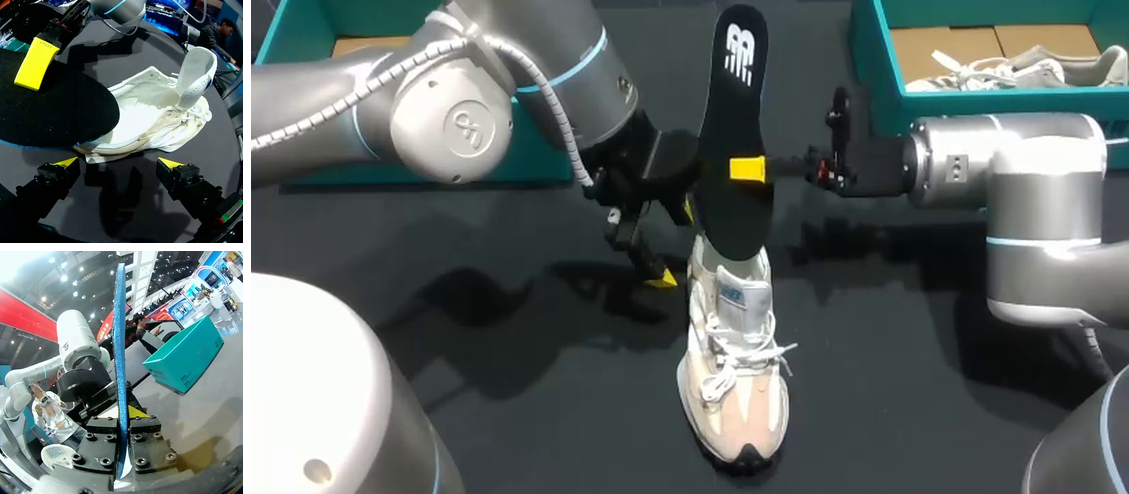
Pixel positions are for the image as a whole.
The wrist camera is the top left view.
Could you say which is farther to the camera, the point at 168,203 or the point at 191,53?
the point at 168,203

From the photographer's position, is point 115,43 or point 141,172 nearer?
point 141,172

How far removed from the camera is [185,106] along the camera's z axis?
0.313 ft

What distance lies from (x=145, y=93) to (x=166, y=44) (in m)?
0.43

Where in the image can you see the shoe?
(152, 119)

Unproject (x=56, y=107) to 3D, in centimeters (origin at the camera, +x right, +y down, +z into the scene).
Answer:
(-4.4, -1.0, 6.4)

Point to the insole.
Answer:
(31, 106)

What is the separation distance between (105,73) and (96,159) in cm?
21.3

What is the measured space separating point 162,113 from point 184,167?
0.177 ft

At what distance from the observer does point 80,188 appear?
0.16 m

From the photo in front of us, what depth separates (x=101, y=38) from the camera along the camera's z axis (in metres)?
0.35

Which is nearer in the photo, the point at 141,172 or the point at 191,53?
the point at 191,53

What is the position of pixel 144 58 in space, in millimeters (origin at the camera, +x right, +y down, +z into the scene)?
(73, -206, 301)

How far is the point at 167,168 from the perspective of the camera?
0.08 meters

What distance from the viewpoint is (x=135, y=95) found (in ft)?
0.49

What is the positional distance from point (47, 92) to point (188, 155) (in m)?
0.25

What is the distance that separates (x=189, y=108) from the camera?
0.10 m

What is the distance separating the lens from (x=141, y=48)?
330mm

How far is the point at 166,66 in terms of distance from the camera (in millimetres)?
296
